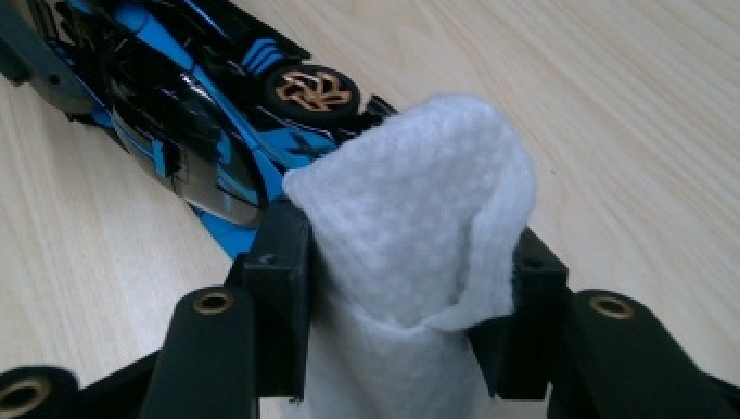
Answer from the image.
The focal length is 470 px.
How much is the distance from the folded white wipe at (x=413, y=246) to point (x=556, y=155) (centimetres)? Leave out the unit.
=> 11.3
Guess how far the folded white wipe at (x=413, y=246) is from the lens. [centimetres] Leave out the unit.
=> 8.1
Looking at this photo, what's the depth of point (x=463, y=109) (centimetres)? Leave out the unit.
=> 8.1
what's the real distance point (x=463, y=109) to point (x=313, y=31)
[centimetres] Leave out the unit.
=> 14.7
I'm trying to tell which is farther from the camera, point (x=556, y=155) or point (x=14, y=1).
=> point (x=14, y=1)
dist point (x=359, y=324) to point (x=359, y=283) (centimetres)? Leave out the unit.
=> 0.8
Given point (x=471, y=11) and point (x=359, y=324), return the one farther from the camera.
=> point (x=471, y=11)
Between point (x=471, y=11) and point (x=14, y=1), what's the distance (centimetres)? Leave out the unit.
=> 22.7
